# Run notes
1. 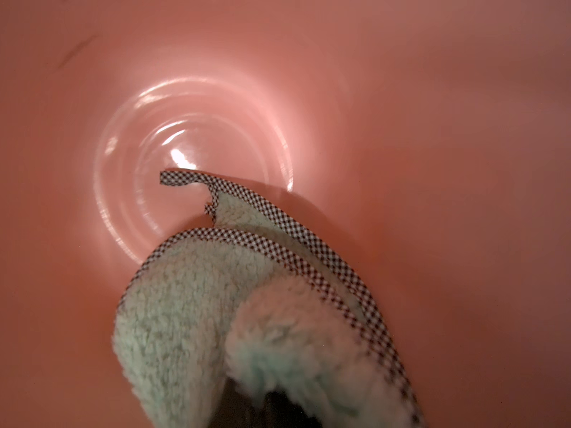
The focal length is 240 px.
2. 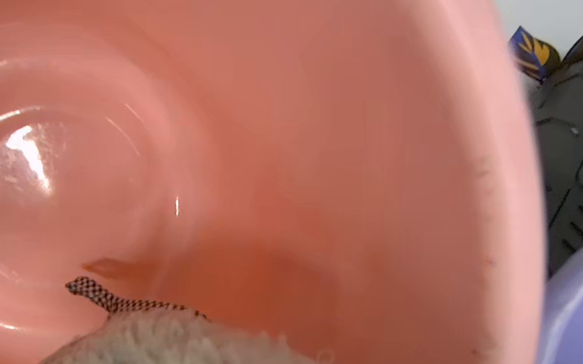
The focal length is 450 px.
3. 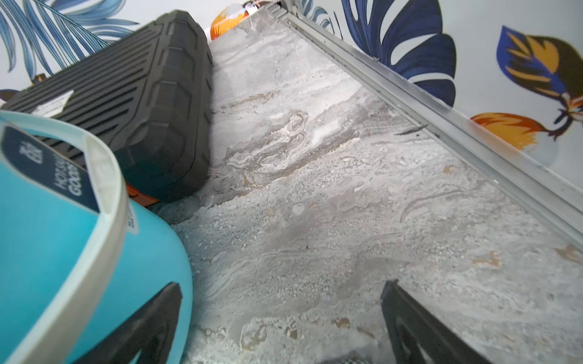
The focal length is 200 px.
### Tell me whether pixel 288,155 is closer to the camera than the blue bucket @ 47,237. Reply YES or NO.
NO

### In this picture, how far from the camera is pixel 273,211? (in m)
0.179

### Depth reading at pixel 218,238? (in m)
0.184

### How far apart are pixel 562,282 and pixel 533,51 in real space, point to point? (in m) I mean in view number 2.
0.370

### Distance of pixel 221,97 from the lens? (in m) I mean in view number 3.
0.290

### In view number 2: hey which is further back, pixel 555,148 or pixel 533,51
pixel 533,51

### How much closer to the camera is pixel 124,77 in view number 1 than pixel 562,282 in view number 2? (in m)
0.079

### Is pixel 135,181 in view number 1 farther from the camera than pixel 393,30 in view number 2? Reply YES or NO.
YES

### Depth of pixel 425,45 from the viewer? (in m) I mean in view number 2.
0.076

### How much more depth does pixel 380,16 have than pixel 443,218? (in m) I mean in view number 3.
0.085

